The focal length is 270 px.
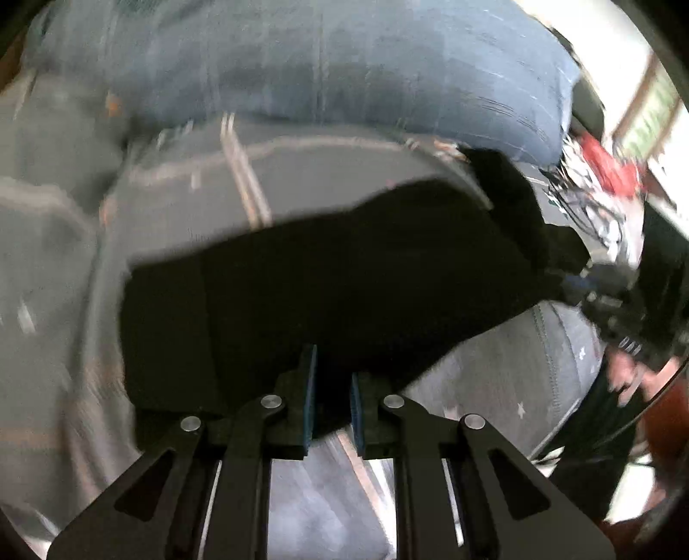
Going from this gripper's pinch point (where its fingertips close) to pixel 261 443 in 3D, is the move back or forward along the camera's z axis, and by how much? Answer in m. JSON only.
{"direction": "back", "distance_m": 0.071}

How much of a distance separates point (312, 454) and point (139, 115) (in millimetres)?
429

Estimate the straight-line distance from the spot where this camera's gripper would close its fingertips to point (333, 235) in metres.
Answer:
0.078

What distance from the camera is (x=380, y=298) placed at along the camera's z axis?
143 millimetres

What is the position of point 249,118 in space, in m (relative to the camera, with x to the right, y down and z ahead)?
(-0.115, -0.228, 0.308)

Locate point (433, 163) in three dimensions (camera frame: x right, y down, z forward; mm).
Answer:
(132, -153, 301)

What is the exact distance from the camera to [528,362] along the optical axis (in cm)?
18.4

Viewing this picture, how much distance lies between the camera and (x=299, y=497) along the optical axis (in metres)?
0.108

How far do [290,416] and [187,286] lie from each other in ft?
0.355

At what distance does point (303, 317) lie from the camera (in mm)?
136

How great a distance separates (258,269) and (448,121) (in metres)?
0.482

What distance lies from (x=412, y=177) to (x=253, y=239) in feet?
0.656

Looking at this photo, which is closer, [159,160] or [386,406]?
[386,406]

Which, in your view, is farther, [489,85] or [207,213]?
[489,85]

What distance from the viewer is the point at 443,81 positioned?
0.343 metres

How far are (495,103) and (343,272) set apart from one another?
0.560 m

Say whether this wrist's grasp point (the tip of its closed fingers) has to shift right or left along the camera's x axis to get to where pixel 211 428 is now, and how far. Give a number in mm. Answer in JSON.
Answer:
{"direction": "left", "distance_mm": 37}

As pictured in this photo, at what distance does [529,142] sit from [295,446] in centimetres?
79.5

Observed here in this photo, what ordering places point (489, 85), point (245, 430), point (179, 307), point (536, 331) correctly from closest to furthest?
point (245, 430) → point (179, 307) → point (536, 331) → point (489, 85)

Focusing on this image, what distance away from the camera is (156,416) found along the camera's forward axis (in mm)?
103

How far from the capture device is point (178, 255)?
0.156 meters

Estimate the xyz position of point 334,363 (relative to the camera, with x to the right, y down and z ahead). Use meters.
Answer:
(0.001, 0.037, 0.117)

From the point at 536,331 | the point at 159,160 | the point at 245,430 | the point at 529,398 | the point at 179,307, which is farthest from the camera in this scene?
the point at 159,160

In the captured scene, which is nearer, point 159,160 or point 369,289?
point 369,289

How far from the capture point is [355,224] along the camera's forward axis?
0.596 feet

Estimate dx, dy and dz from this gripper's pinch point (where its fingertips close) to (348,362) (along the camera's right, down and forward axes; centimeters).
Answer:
(0.8, 0.2, -1.3)

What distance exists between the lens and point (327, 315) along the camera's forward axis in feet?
0.446
